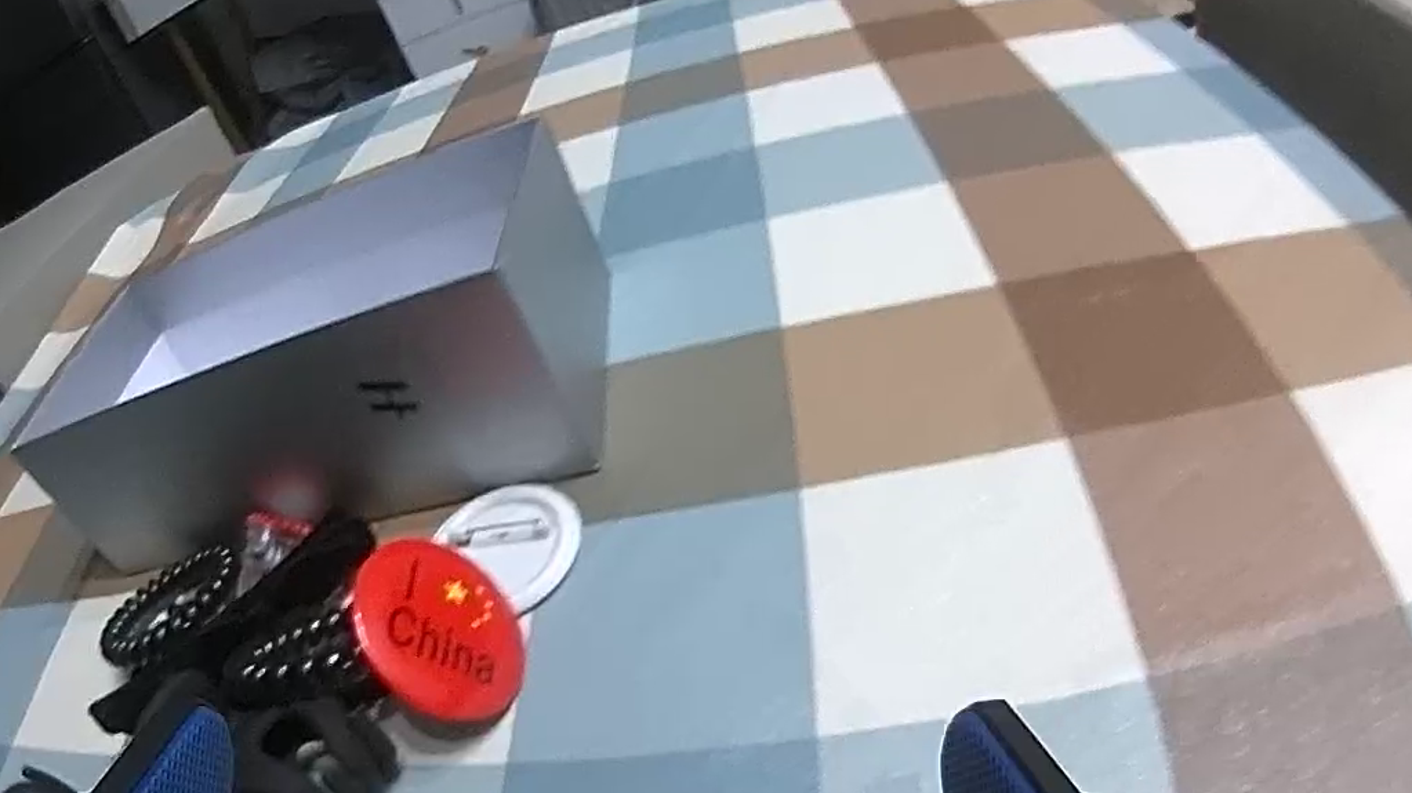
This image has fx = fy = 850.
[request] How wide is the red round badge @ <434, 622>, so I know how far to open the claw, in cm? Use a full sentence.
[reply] The real-world width of the red round badge @ <434, 622> is close to 4 cm.
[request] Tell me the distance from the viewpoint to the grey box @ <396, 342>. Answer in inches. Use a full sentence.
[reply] Relative to the camera, the grey box @ <396, 342> sits at a depth of 8 in.
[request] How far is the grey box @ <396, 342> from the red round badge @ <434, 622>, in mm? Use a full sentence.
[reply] The vector from the grey box @ <396, 342> to the red round badge @ <434, 622> has a length of 65 mm.
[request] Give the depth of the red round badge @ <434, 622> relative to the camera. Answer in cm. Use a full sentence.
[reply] The red round badge @ <434, 622> has a depth from the camera of 17 cm.
